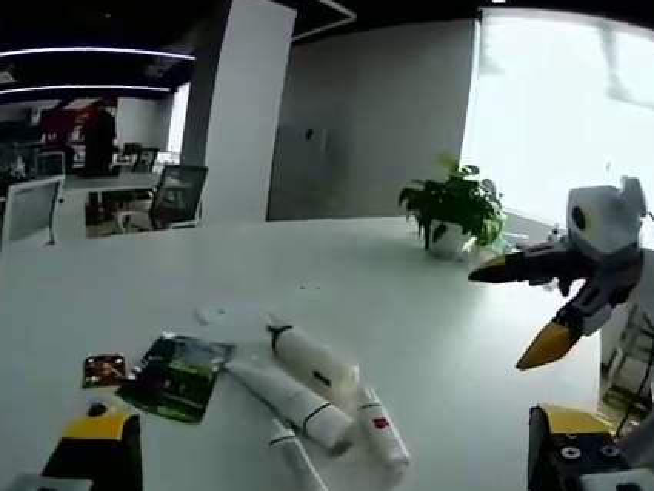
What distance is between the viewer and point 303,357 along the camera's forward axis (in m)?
0.395

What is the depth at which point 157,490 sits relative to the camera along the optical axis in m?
0.196

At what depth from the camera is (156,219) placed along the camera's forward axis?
2132mm

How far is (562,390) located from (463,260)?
0.726m

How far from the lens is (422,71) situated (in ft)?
8.635

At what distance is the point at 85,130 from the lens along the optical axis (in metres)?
3.217

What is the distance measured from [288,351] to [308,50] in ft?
13.874

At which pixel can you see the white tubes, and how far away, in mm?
(310, 411), 306 mm

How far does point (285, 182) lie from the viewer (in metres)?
4.007

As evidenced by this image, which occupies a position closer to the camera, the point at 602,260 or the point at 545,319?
the point at 602,260

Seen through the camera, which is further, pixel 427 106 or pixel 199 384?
pixel 427 106

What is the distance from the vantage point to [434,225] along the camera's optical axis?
1060 mm

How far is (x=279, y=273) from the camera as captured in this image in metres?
0.755

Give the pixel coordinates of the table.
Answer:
[456, 357]

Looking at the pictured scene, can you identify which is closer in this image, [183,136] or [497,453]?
[497,453]

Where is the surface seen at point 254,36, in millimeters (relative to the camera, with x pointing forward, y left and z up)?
(2562, 694, 1986)

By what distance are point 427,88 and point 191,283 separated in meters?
2.774

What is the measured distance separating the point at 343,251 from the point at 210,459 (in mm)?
786

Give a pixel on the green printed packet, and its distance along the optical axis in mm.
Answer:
[176, 377], 350 mm

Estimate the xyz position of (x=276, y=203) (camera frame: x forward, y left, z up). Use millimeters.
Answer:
(4182, 661, 543)
